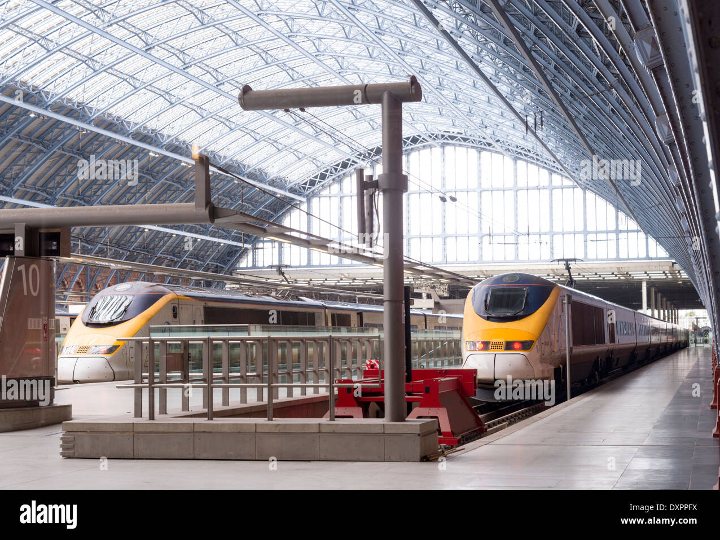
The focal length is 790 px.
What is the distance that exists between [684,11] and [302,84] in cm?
4621

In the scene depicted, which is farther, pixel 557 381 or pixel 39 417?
pixel 557 381

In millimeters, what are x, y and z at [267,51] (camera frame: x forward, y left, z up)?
(43645, 5100, 12071)

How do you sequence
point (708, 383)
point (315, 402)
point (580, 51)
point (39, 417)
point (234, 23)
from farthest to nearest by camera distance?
point (234, 23)
point (708, 383)
point (580, 51)
point (315, 402)
point (39, 417)

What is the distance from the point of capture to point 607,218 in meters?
59.8

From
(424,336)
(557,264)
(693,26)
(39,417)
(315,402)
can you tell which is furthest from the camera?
(557,264)

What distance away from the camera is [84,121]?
41.0 metres

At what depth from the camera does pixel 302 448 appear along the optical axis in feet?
30.5

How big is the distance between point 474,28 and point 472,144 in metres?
37.5

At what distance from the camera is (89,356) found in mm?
23295

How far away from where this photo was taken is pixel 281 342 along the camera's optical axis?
14.2 meters

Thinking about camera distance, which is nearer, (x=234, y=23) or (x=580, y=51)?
(x=580, y=51)

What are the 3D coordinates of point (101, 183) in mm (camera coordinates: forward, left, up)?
(49903, 16359, 5494)

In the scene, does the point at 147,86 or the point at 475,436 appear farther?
the point at 147,86

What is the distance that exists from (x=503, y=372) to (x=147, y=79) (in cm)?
2966

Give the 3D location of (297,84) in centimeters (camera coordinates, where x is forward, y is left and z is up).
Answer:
(4777, 377, 1123)

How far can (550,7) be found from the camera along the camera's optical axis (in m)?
17.6

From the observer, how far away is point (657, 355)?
49.4m

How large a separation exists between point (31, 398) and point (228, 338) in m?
3.85

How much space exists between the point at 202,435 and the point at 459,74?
115ft

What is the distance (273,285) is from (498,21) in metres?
13.2

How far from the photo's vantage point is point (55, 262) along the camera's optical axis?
43.8 feet

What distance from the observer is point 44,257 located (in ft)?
43.0
